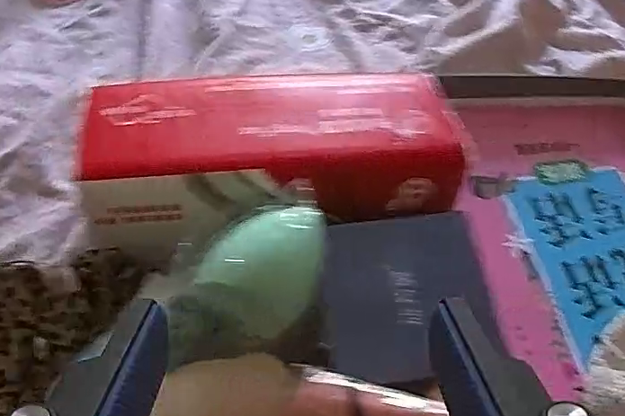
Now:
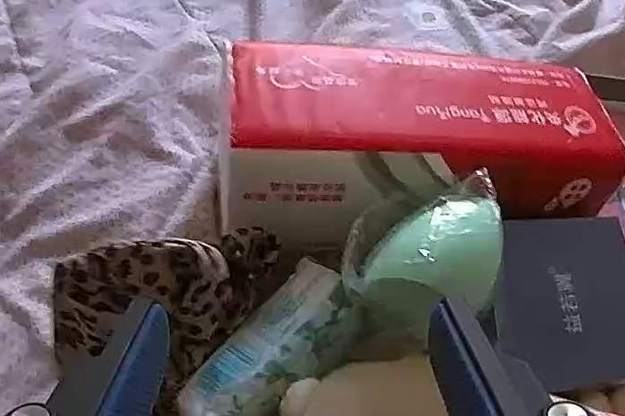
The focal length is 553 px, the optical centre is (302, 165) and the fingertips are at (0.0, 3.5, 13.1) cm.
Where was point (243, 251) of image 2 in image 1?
[91, 268]
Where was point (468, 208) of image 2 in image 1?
[281, 216]
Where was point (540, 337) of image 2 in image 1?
[371, 332]
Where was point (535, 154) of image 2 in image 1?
[361, 160]
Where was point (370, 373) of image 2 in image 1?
[210, 369]
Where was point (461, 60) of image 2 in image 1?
[309, 79]
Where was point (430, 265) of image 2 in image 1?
[241, 269]
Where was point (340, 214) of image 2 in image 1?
[182, 231]
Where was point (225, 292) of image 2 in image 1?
[79, 304]
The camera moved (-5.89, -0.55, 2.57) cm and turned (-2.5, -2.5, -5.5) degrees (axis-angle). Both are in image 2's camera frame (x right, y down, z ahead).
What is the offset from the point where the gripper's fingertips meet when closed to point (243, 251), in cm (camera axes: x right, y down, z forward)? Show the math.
In image 1: (91, 268)
Lens distortion: too large to triangulate
Depth by eye ~ 20.1 cm
Right of the camera = (x - centre x) * depth / focal length = (243 - 302) * 20.1 / 553 = -2.1 cm
Down from the camera = (y - centre y) * depth / focal length = (251 - 165) * 20.1 / 553 = 3.1 cm
Offset = (right, down, depth) - fingertips = (-2.1, 3.1, 20.1) - (0.0, 3.5, 13.1) = (-2.1, -0.4, 7.0) cm
Is that point where the fingertips would close? no
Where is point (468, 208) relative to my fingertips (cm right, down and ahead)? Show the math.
In image 1: (281, 216)
Lens distortion: small
With the camera's turn undone = (281, 216) rotated by (2.5, 2.5, 5.5) degrees = (302, 191)
Shift in x = 302 - 468 = -166 px
Pixels from centre = 302 - 302 = 0 px
Depth = (focal length * move right - pixels from centre * move ahead) / shift = (553 * (-5.89) - 0 * 2.57) / (-166) = (-3257.17 - 0) / (-166) = -3257.17 / (-166) = 19.6 cm
Right of the camera ~ 6.1 cm
Down from the camera ~ 1.5 cm
Offset = (right, down, depth) - fingertips = (6.1, 1.5, 19.6) - (0.0, 3.5, 13.1) = (6.1, -2.0, 6.5) cm
Is that point where the fingertips would close? no
